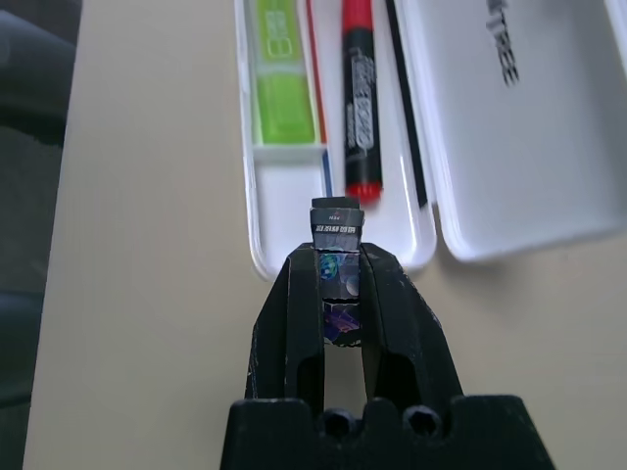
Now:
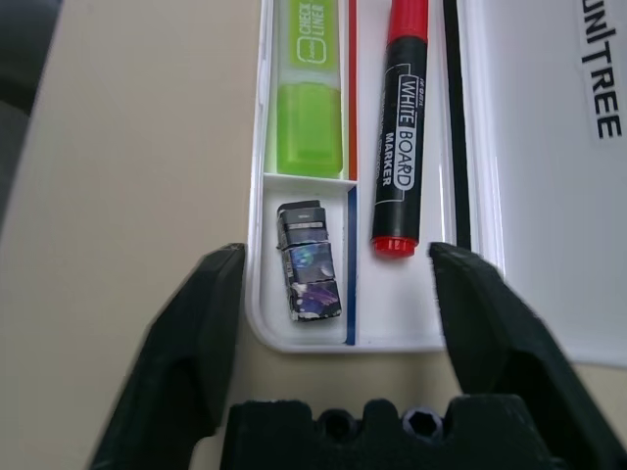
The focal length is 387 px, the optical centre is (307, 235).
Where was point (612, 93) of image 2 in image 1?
[510, 50]
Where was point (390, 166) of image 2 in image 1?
[352, 131]
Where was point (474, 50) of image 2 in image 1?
[412, 32]
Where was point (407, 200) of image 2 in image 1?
[369, 155]
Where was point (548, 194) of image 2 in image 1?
[477, 134]
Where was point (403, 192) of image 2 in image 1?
[365, 150]
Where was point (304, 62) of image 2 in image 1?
[274, 57]
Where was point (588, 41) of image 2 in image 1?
[490, 12]
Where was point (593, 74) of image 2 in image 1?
[496, 37]
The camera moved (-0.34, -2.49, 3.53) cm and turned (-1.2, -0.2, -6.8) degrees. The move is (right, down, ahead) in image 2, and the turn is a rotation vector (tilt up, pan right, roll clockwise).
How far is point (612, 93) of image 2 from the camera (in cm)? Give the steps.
Same point in image 1: (510, 50)
Lens distortion: small
Corrected for the turn = (510, 50) rotated by (1.2, 0.2, 6.8) degrees = (535, 65)
Parallax in x = 535 − 612 = -77 px
Pixels from centre = 535 − 307 = 228 px
Depth = (focal length × move right − pixels from centre × move ahead) ÷ parallax = (387 × (-0.34) − 228 × 3.53) ÷ (-77) = (-131.58 − 804.84) ÷ (-77) = -936.42 ÷ (-77) = 12.2 cm
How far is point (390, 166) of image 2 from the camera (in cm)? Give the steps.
Same point in image 1: (352, 131)
Lens distortion: small
Corrected for the turn = (352, 131) rotated by (1.2, 0.2, 6.8) degrees = (366, 128)
Parallax in y = 128 − 166 = -38 px
Pixels from centre = 128 − 235 = -107 px
Depth = (focal length × move down − pixels from centre × move ahead) ÷ parallax = (387 × (-2.49) − (-107) × 3.53) ÷ (-38) = (-963.63 − (-377.71)) ÷ (-38) = -585.92 ÷ (-38) = 15.4 cm
